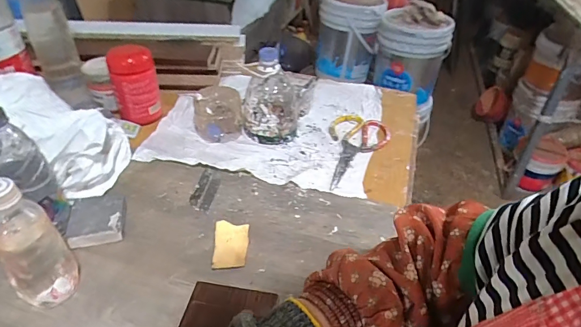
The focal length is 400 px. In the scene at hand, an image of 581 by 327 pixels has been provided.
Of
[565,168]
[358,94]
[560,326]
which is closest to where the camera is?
[560,326]

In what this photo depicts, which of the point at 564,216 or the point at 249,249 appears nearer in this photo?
the point at 564,216

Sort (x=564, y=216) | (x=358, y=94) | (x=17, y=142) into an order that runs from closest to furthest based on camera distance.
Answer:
(x=564, y=216) < (x=17, y=142) < (x=358, y=94)

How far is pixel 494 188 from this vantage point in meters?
1.72

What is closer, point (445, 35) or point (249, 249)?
point (249, 249)

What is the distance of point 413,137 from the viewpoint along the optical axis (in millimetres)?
751

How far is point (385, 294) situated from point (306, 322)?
6.8cm

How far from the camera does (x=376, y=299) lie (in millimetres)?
315

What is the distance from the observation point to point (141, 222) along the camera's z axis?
57.9 cm

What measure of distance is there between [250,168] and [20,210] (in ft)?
1.16

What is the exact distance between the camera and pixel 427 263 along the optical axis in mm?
343

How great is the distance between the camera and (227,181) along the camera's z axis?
65.6cm

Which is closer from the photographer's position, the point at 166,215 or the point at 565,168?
the point at 166,215

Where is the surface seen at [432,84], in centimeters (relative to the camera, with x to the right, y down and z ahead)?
(48.0, -26.9, 133.6)

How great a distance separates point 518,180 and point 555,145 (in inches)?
7.94

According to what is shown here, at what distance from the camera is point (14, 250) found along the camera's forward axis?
40.6 cm

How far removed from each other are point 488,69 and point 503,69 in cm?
9.8

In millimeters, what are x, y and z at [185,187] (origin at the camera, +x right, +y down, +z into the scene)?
(-170, 39, 641)

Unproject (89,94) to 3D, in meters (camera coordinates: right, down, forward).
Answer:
(-0.435, -0.149, 0.856)

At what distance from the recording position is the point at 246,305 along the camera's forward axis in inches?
14.79

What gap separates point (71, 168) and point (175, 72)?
36.3 cm

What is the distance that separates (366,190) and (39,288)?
18.24 inches

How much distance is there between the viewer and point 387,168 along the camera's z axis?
68.0cm
